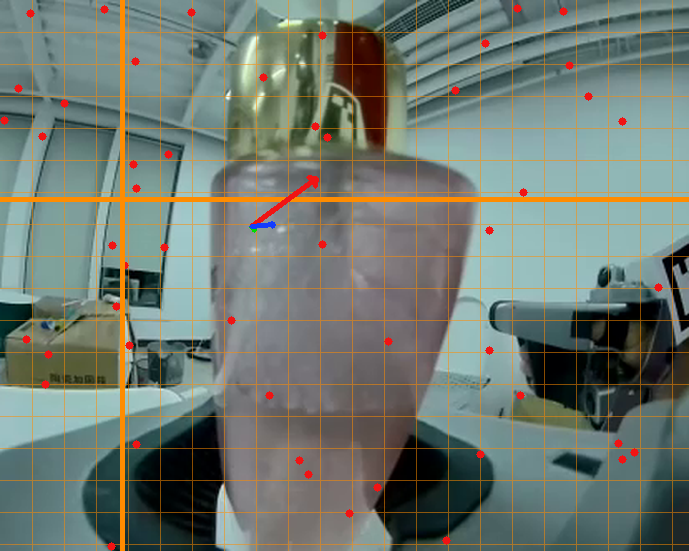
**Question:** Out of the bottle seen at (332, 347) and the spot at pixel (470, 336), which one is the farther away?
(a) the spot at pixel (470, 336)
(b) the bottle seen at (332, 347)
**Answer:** (a) the spot at pixel (470, 336)

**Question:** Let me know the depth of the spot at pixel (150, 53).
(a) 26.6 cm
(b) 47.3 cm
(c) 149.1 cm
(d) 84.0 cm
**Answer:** (c) 149.1 cm

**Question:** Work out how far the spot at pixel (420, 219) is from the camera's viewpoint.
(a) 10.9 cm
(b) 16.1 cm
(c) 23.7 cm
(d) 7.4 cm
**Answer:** (d) 7.4 cm

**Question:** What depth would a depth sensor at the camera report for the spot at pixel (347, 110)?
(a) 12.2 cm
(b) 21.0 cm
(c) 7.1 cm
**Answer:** (c) 7.1 cm

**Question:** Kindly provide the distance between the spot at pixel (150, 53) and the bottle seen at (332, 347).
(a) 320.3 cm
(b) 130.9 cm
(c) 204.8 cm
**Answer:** (a) 320.3 cm

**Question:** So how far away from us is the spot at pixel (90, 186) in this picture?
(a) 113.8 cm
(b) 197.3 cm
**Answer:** (b) 197.3 cm

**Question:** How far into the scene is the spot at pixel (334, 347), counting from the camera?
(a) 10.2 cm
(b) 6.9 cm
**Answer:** (b) 6.9 cm

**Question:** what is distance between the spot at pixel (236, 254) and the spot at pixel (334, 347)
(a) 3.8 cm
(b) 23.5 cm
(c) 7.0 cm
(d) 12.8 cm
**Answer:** (a) 3.8 cm

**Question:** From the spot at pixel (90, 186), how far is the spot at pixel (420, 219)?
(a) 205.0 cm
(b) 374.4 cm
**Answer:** (b) 374.4 cm

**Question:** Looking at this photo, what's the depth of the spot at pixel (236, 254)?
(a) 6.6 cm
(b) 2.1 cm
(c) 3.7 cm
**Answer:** (a) 6.6 cm

